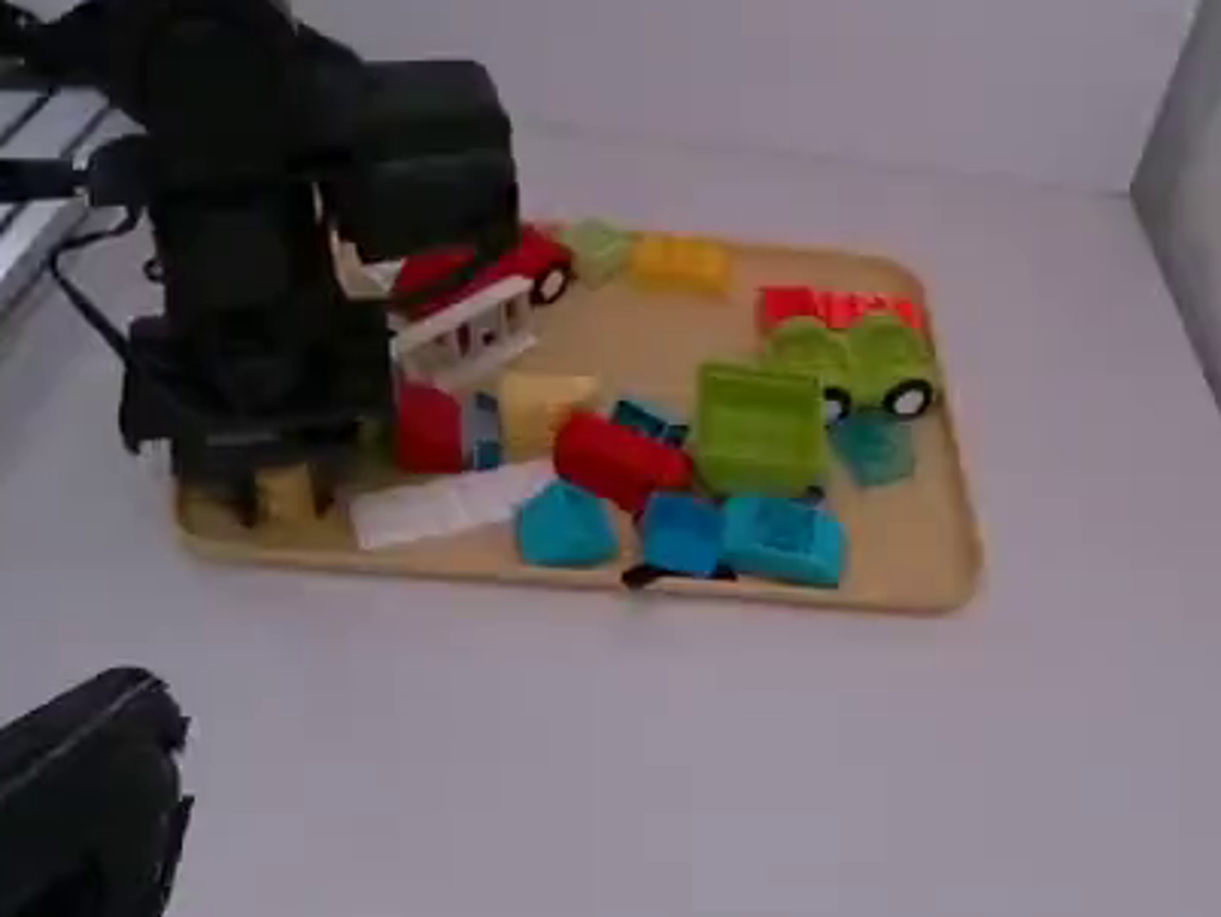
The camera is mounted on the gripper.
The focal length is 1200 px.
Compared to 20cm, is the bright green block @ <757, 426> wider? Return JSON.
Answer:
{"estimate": false}
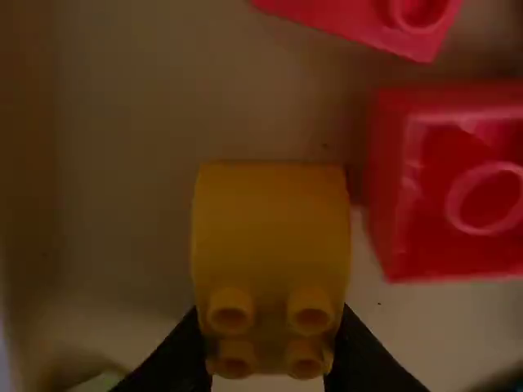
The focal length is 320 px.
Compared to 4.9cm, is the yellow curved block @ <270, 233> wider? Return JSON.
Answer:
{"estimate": false}
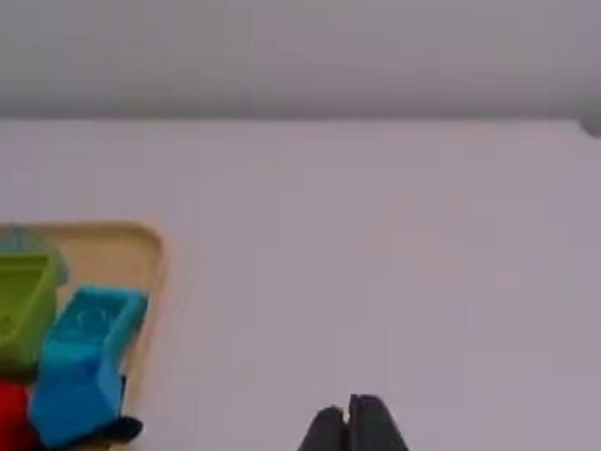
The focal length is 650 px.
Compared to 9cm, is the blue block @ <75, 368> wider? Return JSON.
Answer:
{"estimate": false}
